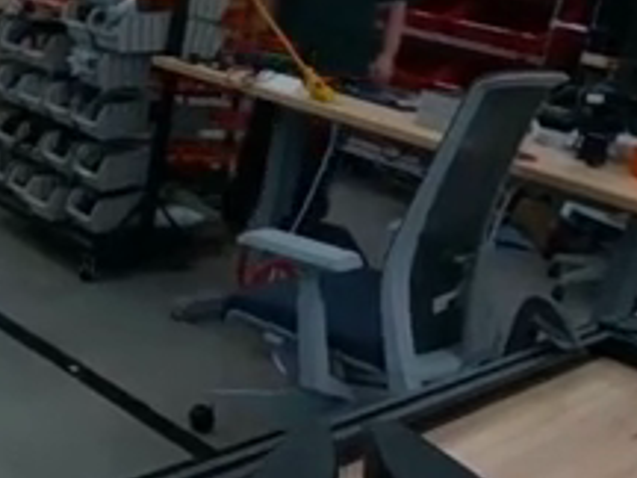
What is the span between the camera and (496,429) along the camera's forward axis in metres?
0.605

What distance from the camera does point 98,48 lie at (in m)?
2.956

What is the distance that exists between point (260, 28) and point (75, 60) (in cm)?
59.9

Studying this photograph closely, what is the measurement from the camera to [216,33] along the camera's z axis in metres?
3.063

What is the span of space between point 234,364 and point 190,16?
1.121 m

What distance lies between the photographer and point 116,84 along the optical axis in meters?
2.977

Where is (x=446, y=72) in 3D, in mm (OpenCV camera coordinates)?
(567, -739, 4376)

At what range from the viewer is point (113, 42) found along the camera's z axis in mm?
2909

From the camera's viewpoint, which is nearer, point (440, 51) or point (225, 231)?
point (225, 231)

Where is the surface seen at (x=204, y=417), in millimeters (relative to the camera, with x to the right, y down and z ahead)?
(-267, 417, 2195)

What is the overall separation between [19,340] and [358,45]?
1.265 metres

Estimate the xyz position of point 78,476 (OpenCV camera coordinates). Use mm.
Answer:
(-499, 491, 1924)

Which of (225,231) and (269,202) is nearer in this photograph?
(269,202)

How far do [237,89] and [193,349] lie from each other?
2.383 feet

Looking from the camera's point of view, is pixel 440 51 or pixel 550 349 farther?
pixel 440 51

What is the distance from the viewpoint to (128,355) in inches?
99.22

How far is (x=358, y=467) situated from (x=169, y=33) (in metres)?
2.654

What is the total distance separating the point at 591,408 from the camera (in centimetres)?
66.6

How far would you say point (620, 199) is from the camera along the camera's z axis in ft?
6.510

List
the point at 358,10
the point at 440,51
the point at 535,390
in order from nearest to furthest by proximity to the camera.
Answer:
the point at 535,390 < the point at 358,10 < the point at 440,51

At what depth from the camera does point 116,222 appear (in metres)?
3.081

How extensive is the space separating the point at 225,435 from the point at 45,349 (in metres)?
0.594

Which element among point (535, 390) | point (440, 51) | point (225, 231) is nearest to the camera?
point (535, 390)
